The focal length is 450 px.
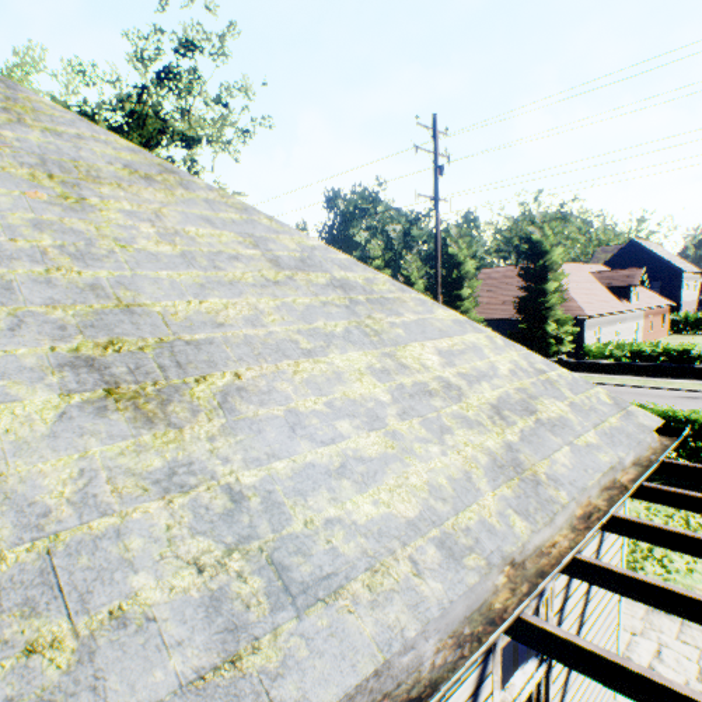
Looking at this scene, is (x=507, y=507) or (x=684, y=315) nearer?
(x=507, y=507)

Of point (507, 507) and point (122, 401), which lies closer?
point (122, 401)

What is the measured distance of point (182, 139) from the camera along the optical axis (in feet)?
73.7

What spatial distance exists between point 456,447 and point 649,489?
7.28ft

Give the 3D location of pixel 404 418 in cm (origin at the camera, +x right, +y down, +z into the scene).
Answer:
(37, 48, 310)

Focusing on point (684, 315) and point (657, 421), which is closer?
point (657, 421)

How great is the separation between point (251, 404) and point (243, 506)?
688 millimetres

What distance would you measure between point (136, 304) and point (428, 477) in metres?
2.14

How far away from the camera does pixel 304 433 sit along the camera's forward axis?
2582mm

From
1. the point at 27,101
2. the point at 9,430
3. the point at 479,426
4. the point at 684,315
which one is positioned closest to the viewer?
the point at 9,430

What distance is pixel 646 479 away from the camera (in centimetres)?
1192

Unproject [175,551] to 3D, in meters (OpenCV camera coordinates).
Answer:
(-0.72, 0.82, 1.76)

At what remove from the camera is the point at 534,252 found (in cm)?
3131

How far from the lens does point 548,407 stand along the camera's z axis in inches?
164

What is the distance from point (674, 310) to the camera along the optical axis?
54543mm

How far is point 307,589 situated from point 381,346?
2192mm

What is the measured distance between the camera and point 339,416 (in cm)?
283

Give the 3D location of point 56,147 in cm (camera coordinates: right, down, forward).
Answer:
(-263, -180, 404)

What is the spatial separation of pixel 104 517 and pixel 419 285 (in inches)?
1514

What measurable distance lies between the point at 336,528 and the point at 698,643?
7132mm

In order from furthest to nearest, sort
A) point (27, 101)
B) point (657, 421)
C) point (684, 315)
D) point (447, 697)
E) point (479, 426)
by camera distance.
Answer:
1. point (684, 315)
2. point (657, 421)
3. point (27, 101)
4. point (479, 426)
5. point (447, 697)

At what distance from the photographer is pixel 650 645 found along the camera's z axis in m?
6.18

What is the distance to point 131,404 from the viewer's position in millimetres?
2227
